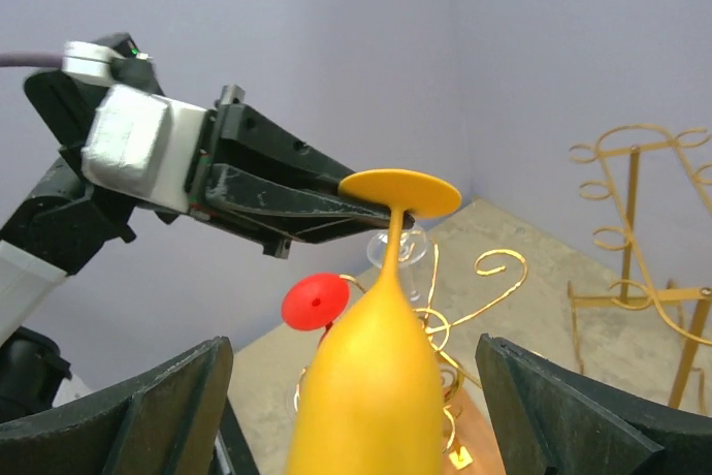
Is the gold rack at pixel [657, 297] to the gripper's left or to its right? right
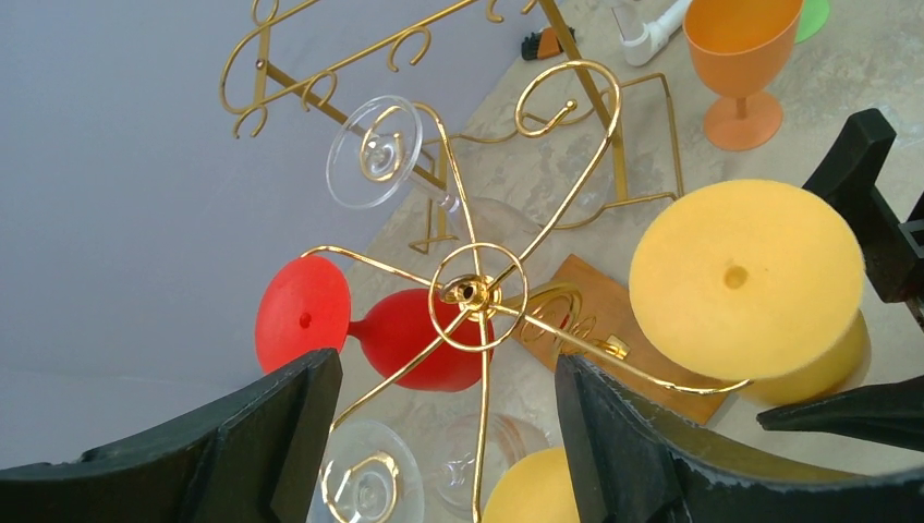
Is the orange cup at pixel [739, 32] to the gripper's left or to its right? right
